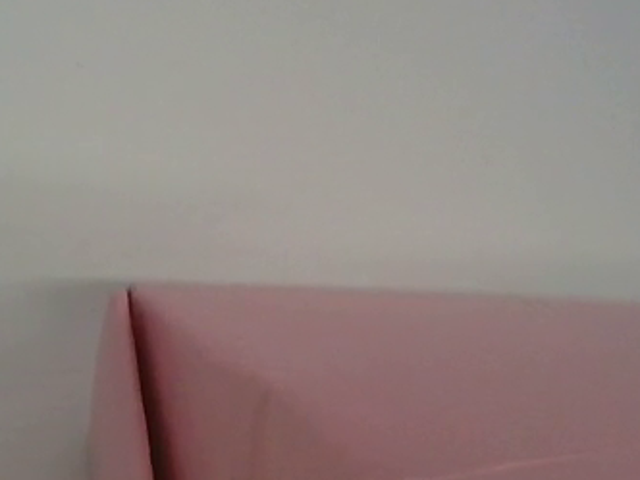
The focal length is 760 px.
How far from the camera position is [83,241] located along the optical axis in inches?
7.60

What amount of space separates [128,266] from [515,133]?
6.88 inches

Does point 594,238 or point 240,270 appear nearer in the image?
point 240,270

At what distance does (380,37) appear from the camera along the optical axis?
1.024 feet

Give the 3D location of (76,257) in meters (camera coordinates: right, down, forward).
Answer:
(-0.063, 0.004, 0.190)

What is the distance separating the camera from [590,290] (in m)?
0.261

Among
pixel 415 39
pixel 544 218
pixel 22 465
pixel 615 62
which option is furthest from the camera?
pixel 615 62

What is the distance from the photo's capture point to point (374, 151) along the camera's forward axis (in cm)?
26.4

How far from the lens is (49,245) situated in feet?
0.619

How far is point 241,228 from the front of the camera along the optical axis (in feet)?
0.713

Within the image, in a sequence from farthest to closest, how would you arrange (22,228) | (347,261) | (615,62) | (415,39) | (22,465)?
(615,62), (415,39), (347,261), (22,228), (22,465)

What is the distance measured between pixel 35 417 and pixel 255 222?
88mm

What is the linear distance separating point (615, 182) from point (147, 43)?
188 mm

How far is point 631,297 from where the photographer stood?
0.267 meters

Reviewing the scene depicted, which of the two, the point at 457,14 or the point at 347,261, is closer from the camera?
the point at 347,261

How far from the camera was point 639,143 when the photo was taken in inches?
13.28

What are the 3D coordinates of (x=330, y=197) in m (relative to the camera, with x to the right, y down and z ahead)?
(0.003, -0.013, 0.241)

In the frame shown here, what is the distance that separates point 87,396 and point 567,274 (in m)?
0.167

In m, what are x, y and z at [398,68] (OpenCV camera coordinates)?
(0.030, -0.066, 0.303)

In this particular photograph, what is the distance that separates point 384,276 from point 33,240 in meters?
0.101

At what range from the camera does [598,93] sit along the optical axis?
352 millimetres

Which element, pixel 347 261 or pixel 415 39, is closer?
pixel 347 261

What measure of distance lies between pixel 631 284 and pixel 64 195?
193 mm
